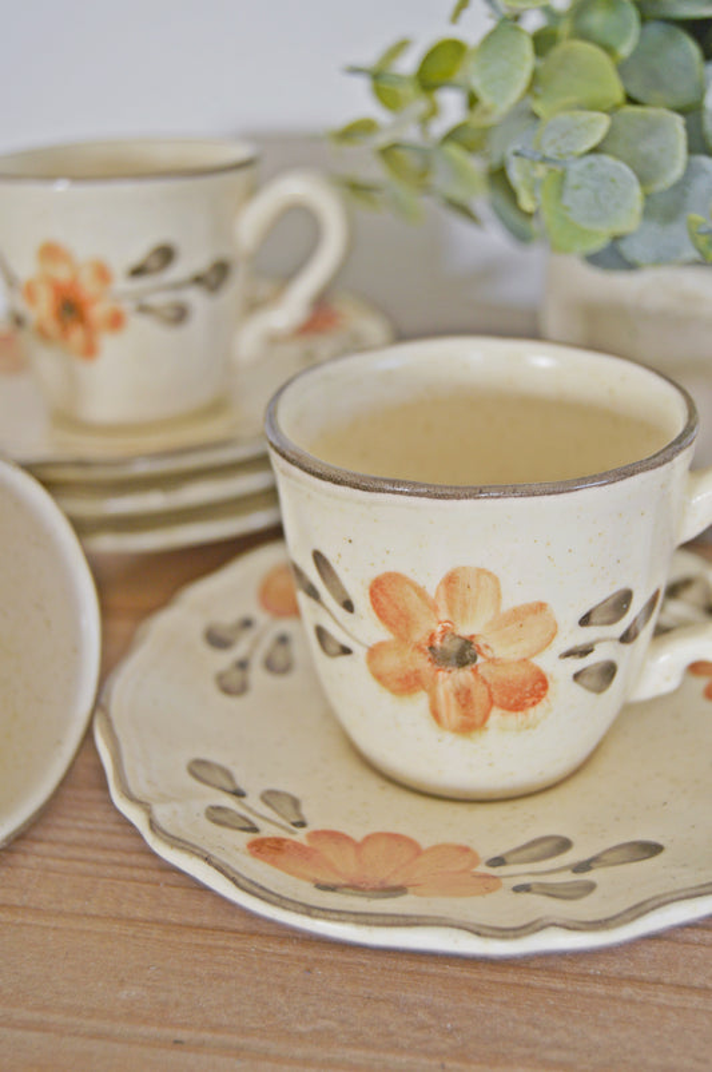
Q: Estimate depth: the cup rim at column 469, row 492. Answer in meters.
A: About 0.289m.
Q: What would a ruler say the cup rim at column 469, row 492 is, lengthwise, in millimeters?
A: close to 80mm
